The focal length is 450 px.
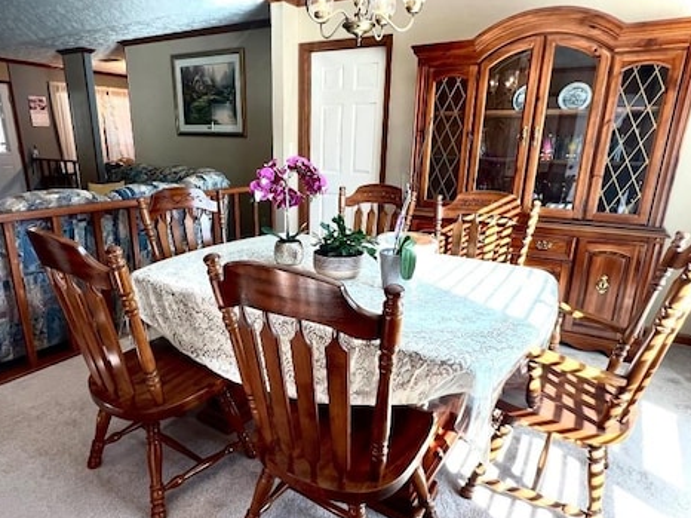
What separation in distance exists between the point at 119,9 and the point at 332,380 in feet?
15.9

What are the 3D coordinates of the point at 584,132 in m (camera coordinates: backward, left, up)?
(-2.86, -1.38, 0.73)

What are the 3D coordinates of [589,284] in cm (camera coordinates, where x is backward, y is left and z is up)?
(-285, -143, -16)

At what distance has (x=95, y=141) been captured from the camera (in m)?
5.78

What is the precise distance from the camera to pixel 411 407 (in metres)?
1.39

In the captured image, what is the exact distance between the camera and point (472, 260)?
2.02 meters

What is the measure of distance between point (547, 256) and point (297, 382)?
2.34 metres

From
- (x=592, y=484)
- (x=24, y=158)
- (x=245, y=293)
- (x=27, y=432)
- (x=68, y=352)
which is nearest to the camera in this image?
(x=245, y=293)

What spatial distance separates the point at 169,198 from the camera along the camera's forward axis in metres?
2.10

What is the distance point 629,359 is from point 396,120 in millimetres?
2442

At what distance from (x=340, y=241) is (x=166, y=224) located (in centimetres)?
97

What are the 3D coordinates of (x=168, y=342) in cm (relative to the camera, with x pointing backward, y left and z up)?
(-185, 76, -36)

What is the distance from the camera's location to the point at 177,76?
535 centimetres

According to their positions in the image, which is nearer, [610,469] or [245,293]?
[245,293]

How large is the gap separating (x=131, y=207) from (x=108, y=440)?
5.13 feet

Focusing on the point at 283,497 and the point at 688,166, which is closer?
the point at 283,497

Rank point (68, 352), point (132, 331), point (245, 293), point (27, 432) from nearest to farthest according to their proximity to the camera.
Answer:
point (245, 293), point (132, 331), point (27, 432), point (68, 352)

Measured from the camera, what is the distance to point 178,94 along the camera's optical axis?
539cm

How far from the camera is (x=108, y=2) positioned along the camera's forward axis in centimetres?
419

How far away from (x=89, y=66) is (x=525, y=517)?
22.0ft

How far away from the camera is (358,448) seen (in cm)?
120

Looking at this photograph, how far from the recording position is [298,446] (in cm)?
119

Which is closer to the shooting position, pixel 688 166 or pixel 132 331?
pixel 132 331
